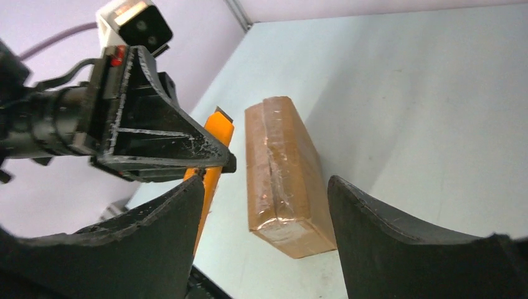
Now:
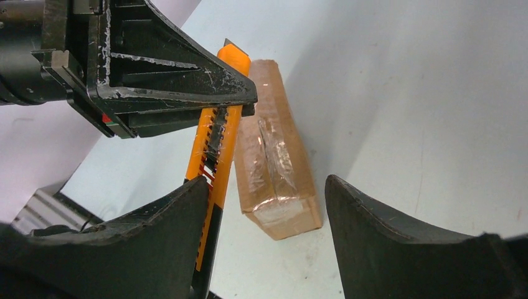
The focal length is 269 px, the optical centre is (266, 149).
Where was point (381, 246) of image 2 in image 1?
on the gripper
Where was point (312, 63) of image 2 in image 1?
[337, 91]
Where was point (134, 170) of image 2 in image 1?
hidden
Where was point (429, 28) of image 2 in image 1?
[456, 50]
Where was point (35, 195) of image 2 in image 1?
[108, 208]
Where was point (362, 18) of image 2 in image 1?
[387, 45]
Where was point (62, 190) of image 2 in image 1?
[126, 205]
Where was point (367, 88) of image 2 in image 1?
[388, 113]
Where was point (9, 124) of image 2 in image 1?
hidden
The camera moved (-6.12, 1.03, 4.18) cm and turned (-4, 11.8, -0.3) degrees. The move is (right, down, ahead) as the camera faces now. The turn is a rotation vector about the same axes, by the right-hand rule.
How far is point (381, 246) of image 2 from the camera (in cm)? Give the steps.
Same point in image 1: it moves with the camera, so can't triangulate
Depth by eye ≈ 7.5 cm
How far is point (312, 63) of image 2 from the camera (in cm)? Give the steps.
Same point in image 1: (337, 91)
Lens distortion: small
Without the rotation = (337, 91) rotated by (4, -11.8, 0.3) degrees = (281, 73)
Shift in x = 281 - 312 = -31 px
Pixels from centre = 281 - 266 = 15 px
Depth = (focal length * move right - pixels from centre * move ahead) / shift = (269 * (-6.12) - 15 * 4.18) / (-31) = (-1646.28 - 62.7) / (-31) = -1708.98 / (-31) = 55.1 cm
